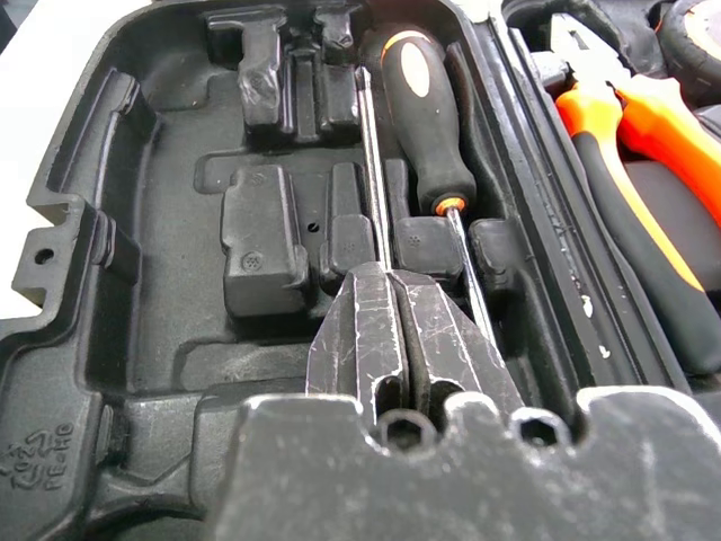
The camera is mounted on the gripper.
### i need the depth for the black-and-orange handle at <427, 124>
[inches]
Close to 5.6 in.

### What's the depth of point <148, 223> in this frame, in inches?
The camera is 5.7 in from point <148, 223>.

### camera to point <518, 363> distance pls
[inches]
4.5 in from the camera.

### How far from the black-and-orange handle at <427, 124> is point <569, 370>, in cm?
About 8.5 cm.

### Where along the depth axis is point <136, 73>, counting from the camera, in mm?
Point <136, 73> sits about 172 mm away.

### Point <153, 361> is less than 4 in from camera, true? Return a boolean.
false

